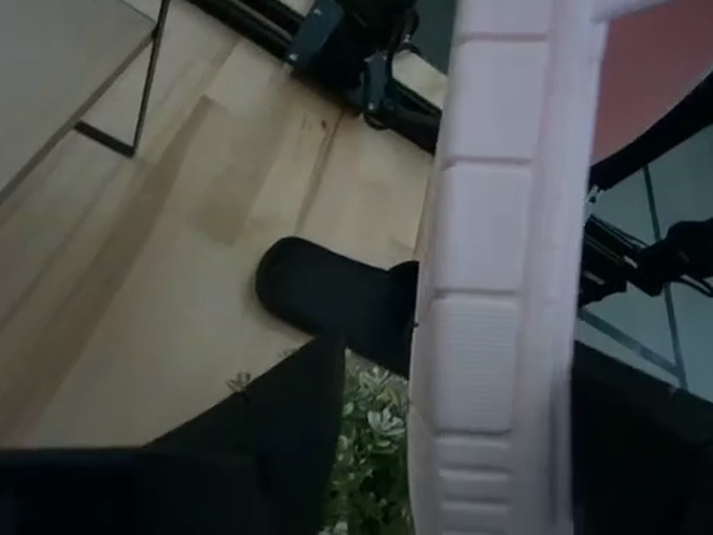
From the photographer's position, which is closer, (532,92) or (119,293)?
(532,92)

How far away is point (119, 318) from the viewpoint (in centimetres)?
38.4

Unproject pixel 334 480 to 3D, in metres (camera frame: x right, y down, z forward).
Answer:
(-0.009, 0.089, 0.202)

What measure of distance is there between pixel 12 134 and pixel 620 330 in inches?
87.02

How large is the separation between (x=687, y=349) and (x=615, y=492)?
8.551 ft

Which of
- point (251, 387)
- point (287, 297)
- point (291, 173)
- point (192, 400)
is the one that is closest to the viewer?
point (251, 387)

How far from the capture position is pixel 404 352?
47.3cm

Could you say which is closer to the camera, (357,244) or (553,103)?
(553,103)

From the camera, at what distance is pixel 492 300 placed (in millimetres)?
82

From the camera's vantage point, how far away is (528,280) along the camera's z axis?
0.265 ft

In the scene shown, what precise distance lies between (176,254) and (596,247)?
0.61 m

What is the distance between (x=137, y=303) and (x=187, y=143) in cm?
17.5

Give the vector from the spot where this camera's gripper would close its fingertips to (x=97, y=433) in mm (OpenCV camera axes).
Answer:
(-197, 94, 237)

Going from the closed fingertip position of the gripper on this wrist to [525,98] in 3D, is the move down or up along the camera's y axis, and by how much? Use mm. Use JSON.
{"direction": "up", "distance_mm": 50}

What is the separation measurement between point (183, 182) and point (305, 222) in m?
0.12

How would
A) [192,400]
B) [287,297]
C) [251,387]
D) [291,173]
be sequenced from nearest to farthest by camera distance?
1. [251,387]
2. [192,400]
3. [287,297]
4. [291,173]

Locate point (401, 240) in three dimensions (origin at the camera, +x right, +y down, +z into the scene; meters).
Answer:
(0.055, -0.032, 0.571)

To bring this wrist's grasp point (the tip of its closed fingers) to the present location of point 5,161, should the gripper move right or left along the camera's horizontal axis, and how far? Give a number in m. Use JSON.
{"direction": "left", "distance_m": 0.191}

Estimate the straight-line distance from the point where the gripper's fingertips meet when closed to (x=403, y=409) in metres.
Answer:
0.14

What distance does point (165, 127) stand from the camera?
480 mm

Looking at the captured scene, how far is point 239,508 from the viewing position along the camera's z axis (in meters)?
0.05

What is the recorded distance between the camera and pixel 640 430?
6.4cm

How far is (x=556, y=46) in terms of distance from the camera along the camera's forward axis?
0.08 metres

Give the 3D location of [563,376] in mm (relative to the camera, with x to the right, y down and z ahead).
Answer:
(38, 20, 84)

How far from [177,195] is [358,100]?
0.27 m

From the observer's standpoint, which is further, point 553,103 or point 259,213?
point 259,213

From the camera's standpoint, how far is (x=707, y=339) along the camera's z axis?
7.479 feet
